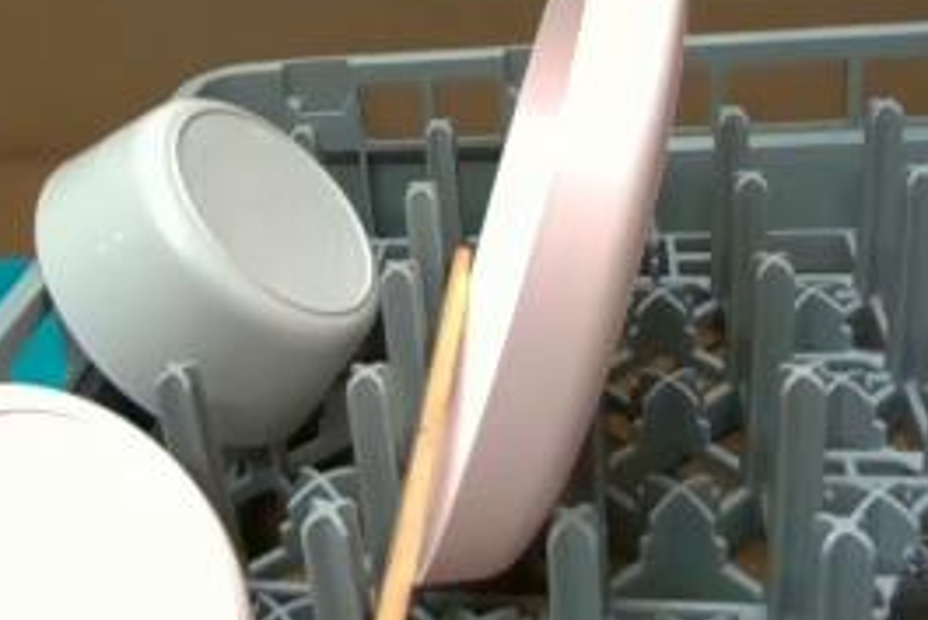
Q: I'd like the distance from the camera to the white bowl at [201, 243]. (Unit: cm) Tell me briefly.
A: The depth of the white bowl at [201, 243] is 32.6 centimetres.
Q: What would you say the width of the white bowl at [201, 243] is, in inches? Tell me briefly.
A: For the white bowl at [201, 243], the width is 4.0 inches.
